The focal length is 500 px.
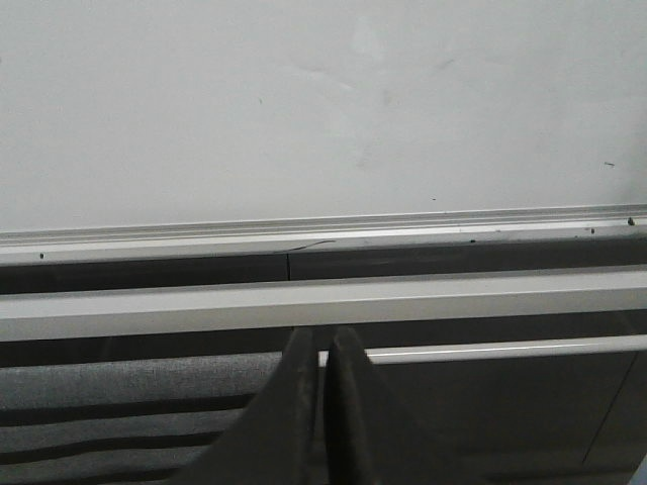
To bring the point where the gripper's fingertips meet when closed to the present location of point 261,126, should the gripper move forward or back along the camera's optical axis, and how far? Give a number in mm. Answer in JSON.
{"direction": "forward", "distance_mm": 110}

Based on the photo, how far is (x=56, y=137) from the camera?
0.23 meters

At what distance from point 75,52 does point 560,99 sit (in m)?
0.21

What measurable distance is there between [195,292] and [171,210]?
60 mm

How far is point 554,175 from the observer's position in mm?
249

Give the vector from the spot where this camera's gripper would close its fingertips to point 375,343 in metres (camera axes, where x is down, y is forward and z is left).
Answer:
(0.045, 0.208, -0.034)

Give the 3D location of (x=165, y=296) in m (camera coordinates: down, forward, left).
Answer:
(0.042, 0.282, 0.090)

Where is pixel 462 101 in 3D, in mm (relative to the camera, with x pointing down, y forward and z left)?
(-54, 224, -62)

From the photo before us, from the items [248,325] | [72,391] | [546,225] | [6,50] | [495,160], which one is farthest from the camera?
[72,391]

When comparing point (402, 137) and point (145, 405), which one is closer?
point (402, 137)

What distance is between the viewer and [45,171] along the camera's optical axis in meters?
0.23

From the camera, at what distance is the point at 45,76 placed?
21.0 centimetres

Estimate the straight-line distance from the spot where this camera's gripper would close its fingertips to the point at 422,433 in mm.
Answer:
46

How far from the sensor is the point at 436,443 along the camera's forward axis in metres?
0.07

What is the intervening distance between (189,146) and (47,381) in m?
0.19

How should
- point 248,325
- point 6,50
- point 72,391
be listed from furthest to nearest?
point 72,391 → point 248,325 → point 6,50

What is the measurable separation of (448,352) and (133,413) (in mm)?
209

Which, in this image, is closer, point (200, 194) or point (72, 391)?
point (200, 194)

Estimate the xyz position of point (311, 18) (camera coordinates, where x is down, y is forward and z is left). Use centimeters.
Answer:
(-8.2, 20.1, 0.5)

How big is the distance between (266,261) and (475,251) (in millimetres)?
115

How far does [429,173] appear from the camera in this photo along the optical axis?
0.801 ft

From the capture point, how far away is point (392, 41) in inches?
8.16

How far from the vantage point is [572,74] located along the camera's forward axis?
0.719ft

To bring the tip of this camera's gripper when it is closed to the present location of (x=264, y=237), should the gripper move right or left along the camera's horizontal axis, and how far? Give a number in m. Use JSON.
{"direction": "left", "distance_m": 0.031}

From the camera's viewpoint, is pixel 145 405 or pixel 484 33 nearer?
pixel 484 33

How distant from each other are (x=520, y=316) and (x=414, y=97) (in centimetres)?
16.4

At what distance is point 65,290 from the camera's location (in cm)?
27.8
